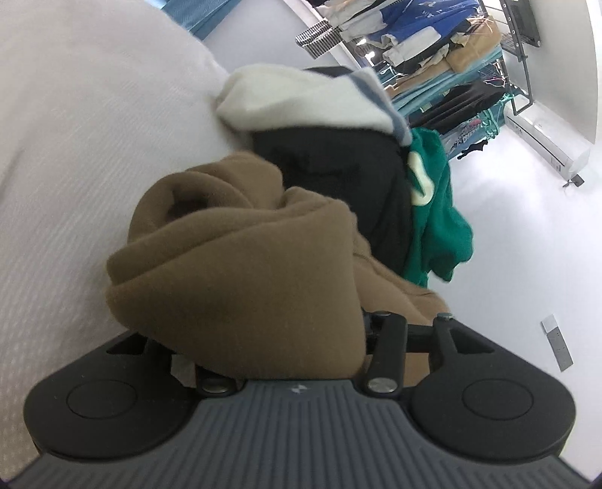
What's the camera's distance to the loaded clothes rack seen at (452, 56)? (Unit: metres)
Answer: 1.082
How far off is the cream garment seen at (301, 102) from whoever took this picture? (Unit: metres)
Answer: 0.320
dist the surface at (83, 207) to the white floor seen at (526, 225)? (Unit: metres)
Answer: 2.072
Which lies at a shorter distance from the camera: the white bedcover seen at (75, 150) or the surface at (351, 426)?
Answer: surface at (351, 426)
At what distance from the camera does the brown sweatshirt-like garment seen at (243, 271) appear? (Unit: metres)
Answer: 0.067
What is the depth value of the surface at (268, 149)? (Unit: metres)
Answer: 0.330
